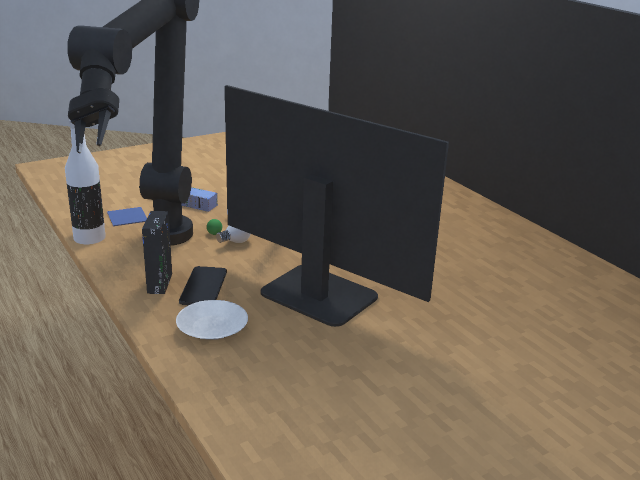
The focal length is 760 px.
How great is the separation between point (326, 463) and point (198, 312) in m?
0.49

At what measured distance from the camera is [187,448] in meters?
2.34

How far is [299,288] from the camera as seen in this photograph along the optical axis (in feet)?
5.47

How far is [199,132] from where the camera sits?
190.06 inches

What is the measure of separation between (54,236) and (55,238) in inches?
0.90

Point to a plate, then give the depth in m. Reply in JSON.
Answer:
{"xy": [211, 319], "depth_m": 1.557}

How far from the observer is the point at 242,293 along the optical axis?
1.66m

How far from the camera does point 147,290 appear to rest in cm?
164.2

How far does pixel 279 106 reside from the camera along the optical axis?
153.8 centimetres

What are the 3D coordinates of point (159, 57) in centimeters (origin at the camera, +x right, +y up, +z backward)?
(-36.7, 41.7, -173.4)

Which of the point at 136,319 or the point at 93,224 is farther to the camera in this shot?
the point at 93,224

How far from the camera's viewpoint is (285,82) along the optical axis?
4.58m

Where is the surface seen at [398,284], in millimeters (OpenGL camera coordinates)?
(156, -89, -1512)

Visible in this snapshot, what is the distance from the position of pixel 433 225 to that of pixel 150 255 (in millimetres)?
603

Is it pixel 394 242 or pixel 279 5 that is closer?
pixel 394 242

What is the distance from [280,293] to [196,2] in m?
0.70

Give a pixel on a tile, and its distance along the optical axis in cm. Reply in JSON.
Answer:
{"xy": [127, 216], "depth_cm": 198.0}

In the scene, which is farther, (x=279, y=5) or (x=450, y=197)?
(x=279, y=5)

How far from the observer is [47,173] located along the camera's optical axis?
7.310 ft
